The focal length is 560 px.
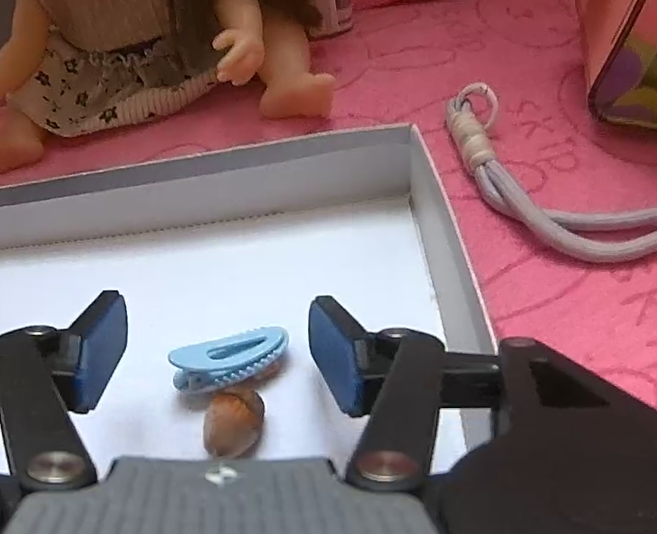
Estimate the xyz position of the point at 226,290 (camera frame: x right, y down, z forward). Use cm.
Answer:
(-3.8, 0.9, 21.1)

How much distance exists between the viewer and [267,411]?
0.179m

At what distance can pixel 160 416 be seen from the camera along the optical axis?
0.593 feet

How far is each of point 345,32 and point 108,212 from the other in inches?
7.52

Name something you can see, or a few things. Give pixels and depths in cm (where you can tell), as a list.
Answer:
- grey cord (572, 217)
- blue hair clip (227, 357): 18.2 cm
- brown nut (234, 422): 16.4 cm

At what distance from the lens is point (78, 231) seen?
0.231m

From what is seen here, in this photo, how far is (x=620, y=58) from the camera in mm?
208

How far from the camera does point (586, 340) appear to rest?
0.180 metres

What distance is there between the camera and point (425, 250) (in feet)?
0.682

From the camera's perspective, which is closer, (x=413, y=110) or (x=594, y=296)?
(x=594, y=296)

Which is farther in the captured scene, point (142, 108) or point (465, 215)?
point (142, 108)

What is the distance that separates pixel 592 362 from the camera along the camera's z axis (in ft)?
0.572

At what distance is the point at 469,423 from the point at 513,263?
7.2cm

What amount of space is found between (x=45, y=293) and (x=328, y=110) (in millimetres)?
156

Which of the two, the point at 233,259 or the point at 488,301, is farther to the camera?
the point at 233,259

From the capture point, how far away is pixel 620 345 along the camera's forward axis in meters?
0.176

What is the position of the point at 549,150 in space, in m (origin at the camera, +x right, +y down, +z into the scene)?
(0.101, -0.048, 0.238)

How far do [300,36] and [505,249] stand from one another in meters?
0.159
